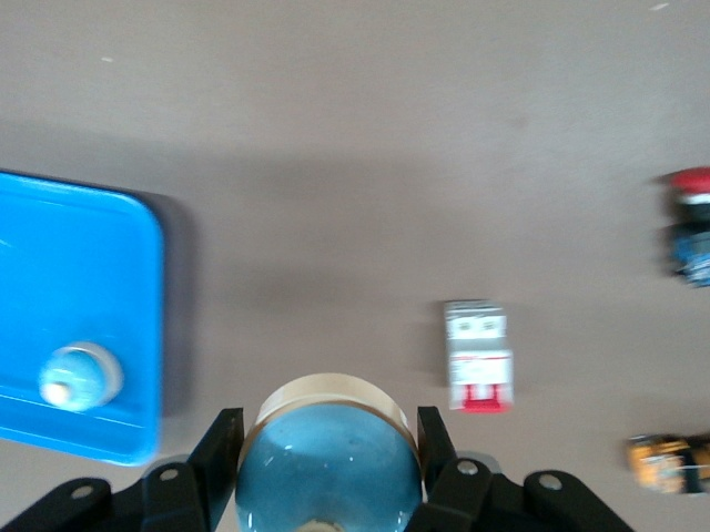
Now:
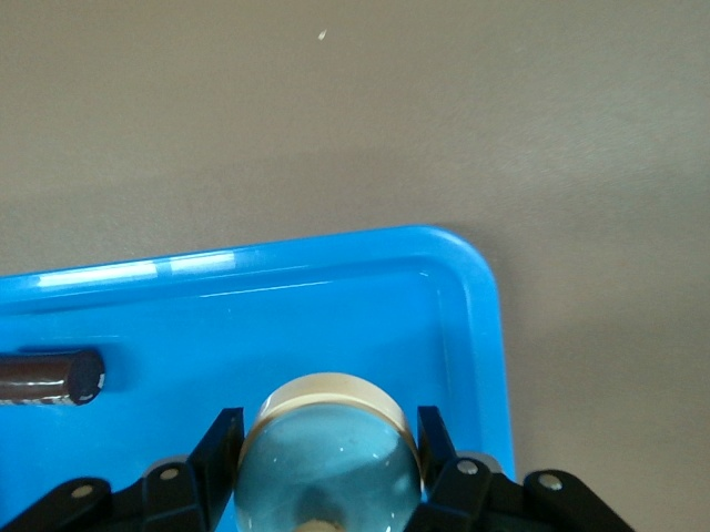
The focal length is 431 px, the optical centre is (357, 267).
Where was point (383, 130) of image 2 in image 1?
[135, 128]
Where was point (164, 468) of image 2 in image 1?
on the gripper
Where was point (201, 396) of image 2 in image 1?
[16, 255]
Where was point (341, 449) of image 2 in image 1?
moved
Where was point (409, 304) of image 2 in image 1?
[135, 235]
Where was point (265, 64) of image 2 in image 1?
[71, 64]
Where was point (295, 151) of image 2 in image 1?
[84, 125]
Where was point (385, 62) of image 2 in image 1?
[141, 86]
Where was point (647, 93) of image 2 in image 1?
[283, 151]
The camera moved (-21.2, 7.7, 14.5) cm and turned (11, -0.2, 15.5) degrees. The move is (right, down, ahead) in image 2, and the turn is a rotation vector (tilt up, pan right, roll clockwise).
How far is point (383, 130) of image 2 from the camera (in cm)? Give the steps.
Same point in image 1: (135, 128)
Lens distortion: small
With the camera's turn undone = (135, 128) rotated by (-11, 0.2, -15.5) degrees = (126, 275)
Disparity in x = 126 - 383 = -257 px
Pixels from centre = 126 - 357 = -231 px
Depth = (focal length * move right - pixels from centre * move ahead) / disparity = (431 * (-21.2) - (-231) * 14.5) / (-257) = (-9137.2 - (-3349.5)) / (-257) = -5787.7 / (-257) = 22.5 cm
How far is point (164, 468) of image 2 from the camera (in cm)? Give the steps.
Same point in image 1: it moves with the camera, so can't triangulate
Depth: about 11.2 cm
